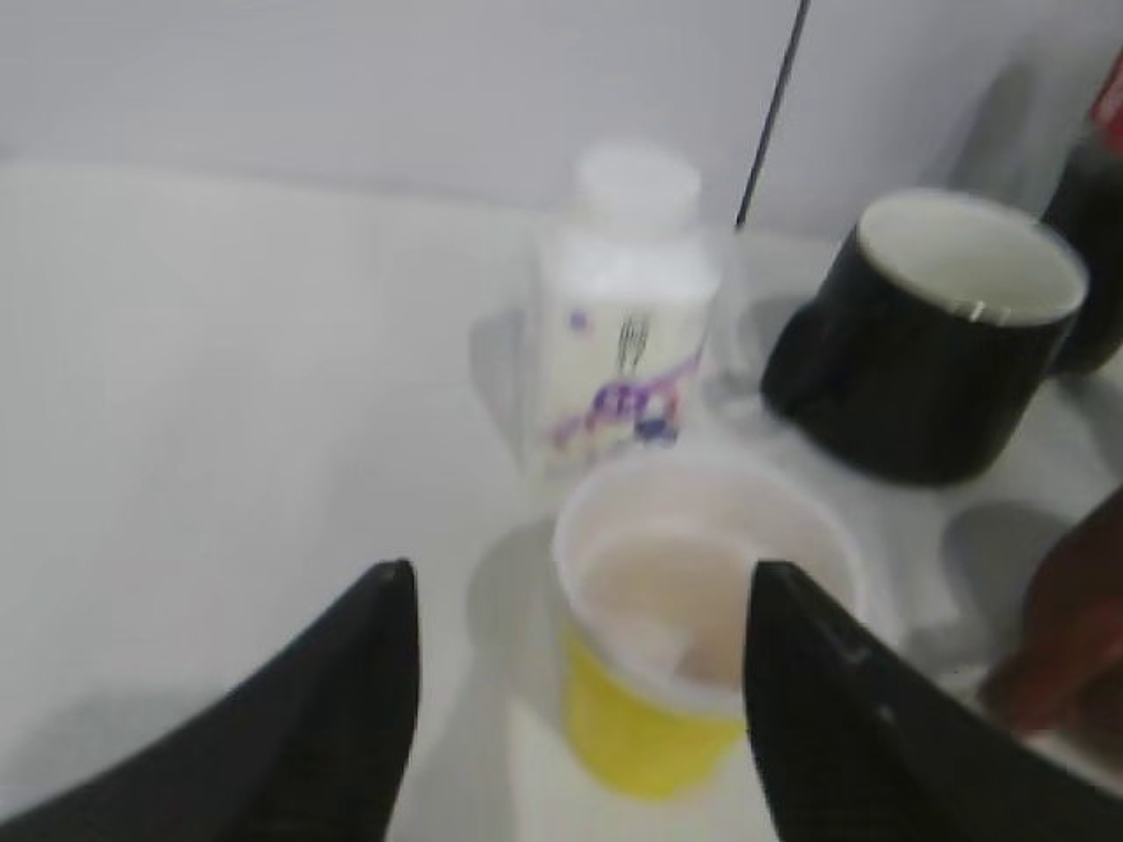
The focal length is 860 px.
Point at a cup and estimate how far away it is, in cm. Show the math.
Pixel: (909, 369)
Opposite edges: (851, 464), (997, 206)
Size in pixels = sqrt((997 - 851)**2 + (464 - 206)**2) = 296 px
Actual size ~ 11.4 cm
Distance from the camera = focal length * actual size / size in pixels = 860 * 11.4 / 296 = 33.1 cm
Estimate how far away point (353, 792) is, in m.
0.090
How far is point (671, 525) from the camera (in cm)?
23.1
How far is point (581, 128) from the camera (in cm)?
43.2
